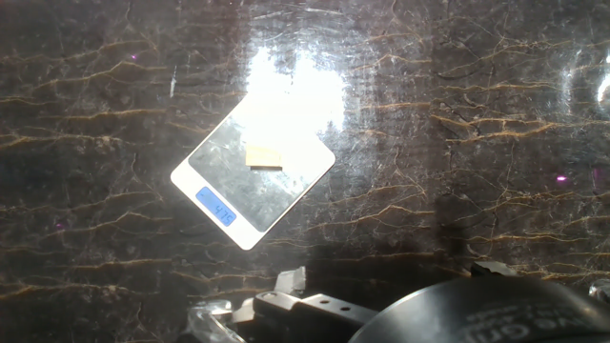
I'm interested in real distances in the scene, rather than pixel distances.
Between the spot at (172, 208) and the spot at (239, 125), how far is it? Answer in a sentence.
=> A string stretched from the spot at (239, 125) to the spot at (172, 208) would measure 0.106 meters.
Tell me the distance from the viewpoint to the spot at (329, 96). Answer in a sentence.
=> The spot at (329, 96) sits 0.421 meters from the camera.
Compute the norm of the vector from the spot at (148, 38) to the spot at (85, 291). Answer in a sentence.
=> Going straight from the spot at (148, 38) to the spot at (85, 291) covers 0.256 meters.
